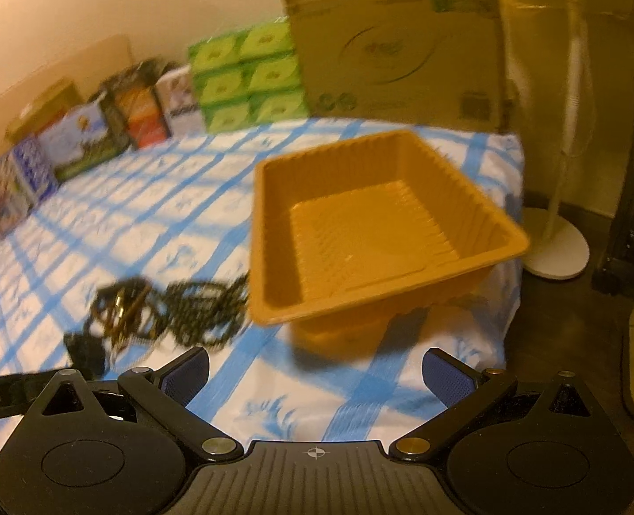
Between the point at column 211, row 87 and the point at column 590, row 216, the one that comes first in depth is the point at column 211, row 87.
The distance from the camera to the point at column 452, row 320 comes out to 10.0 inches.
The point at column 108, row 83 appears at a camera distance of 28.0 inches.
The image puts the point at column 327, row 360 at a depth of 10.0 inches.
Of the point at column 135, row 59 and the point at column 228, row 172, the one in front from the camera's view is the point at column 228, row 172.
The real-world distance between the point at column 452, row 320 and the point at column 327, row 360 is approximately 4.3 inches.
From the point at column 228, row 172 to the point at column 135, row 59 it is 67.6 inches.
